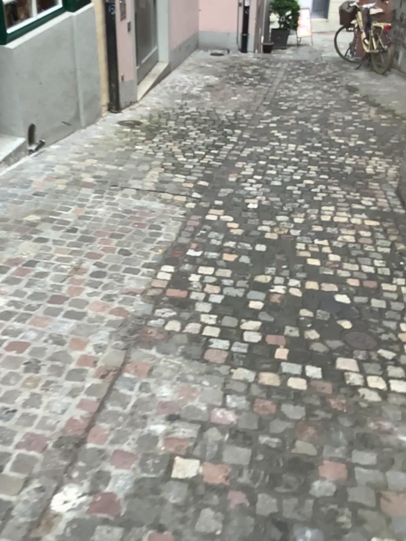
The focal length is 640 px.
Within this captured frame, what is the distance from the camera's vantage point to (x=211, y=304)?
3251 millimetres

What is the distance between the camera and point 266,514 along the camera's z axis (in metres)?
2.05

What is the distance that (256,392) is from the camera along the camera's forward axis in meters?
2.63

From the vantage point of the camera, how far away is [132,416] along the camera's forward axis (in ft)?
8.01

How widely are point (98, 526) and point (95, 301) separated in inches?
54.4

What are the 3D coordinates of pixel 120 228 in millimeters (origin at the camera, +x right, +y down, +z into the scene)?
(-520, -265, 4023)

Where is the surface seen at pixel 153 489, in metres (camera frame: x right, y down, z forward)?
(-0.16, 0.71, 2.12)

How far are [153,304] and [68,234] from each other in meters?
0.95

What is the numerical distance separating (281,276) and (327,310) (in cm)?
39

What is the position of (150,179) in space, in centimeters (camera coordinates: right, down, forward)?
(-40, -69, 489)

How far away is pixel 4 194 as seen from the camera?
4.35m

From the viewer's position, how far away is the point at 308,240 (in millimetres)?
4037

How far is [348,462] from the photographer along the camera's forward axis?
2288 millimetres

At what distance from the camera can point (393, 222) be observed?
4.35 metres

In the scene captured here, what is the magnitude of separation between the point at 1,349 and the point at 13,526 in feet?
3.10

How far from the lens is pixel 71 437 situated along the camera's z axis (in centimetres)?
232
